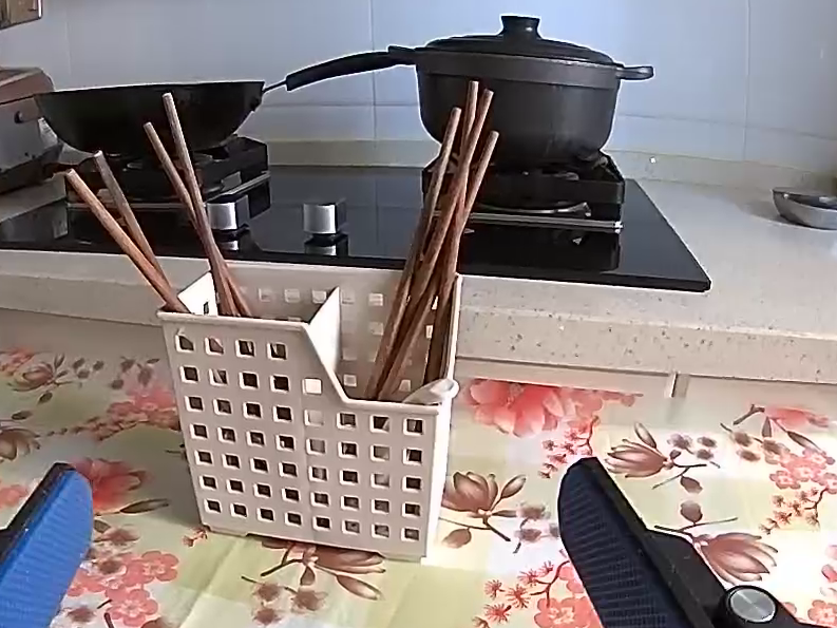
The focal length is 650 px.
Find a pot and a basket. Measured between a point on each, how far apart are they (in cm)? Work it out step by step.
Pot: at (552, 90), depth ≈ 58.3 cm
Basket: at (288, 457), depth ≈ 34.2 cm
Gap across the image ≈ 37.4 cm
Depth gap = 58.3 − 34.2 = 24.1 cm
Straight-line distance = √(gap across the image² + depth gap²) = √(37.4² + 24.1²) = 44.5 cm
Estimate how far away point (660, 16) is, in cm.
82.8
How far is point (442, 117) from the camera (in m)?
0.668
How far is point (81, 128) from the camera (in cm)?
73.7
